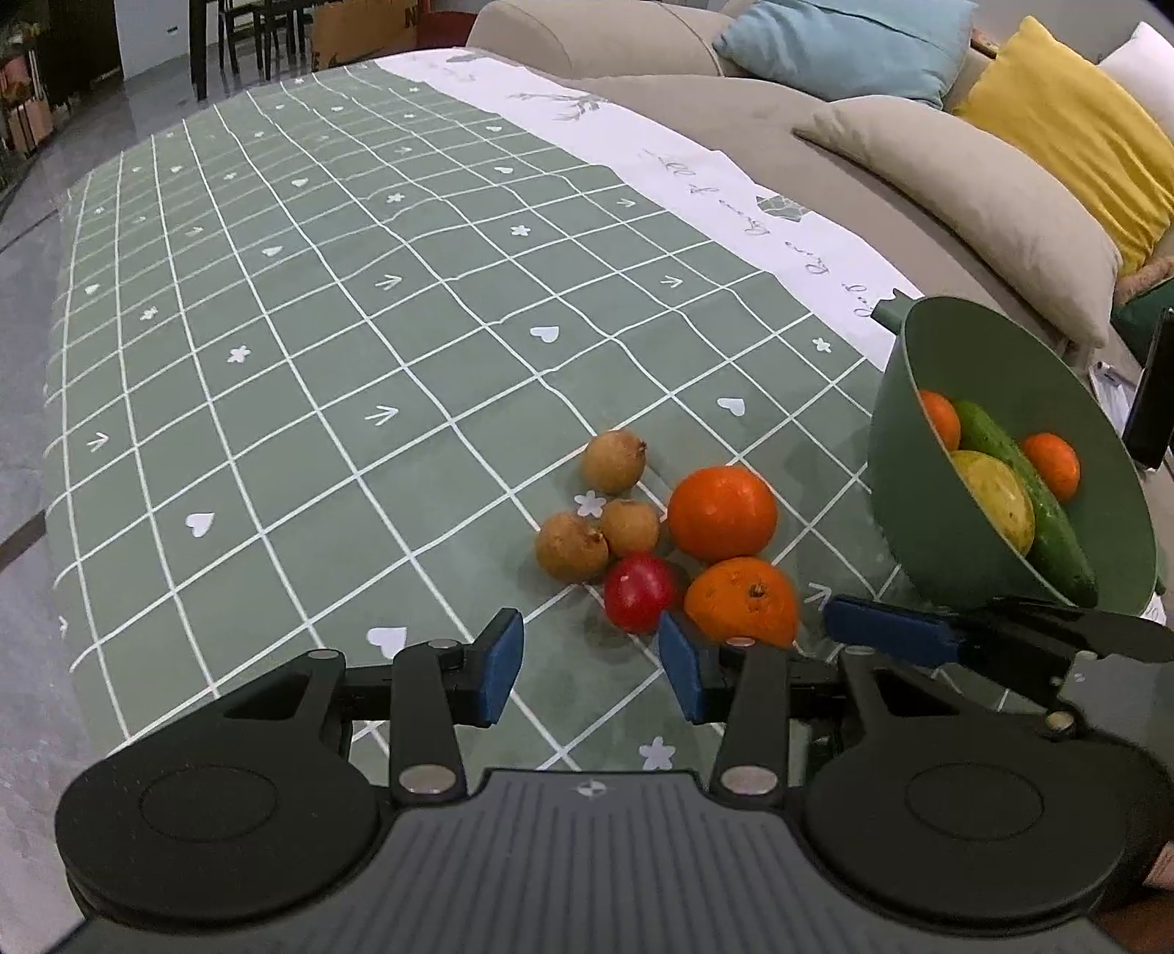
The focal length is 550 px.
If the wrist turned the camera toward the cucumber at pixel [1057, 555], would it be turning right or left?
(A) left
(B) right
Answer: (B) right
Is the list [the cucumber at pixel [1057, 555], the small red fruit at pixel [642, 588]] already sorted by image x from largest to smallest, with x growing rightward?
(A) yes
(B) no
Answer: (A) yes
Suppose something hits the small brown fruit at pixel [569, 548] on the side opposite the yellow fruit at pixel [988, 478]. Does the small brown fruit at pixel [569, 548] move left or right in the image?
(A) right
(B) left
Answer: (A) right
Shove the yellow fruit at pixel [988, 478] away from the small brown fruit at pixel [569, 548]: does it go left or right in this picture?
(A) right
(B) left
Answer: (A) right
